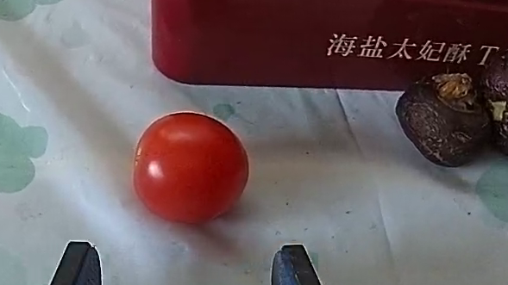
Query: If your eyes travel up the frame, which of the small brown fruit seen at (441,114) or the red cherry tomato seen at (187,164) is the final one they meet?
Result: the small brown fruit
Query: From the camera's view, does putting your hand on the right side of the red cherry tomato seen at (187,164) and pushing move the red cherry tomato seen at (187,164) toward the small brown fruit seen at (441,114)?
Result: no
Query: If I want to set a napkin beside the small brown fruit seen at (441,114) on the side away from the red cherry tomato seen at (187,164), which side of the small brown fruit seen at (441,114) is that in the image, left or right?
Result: right
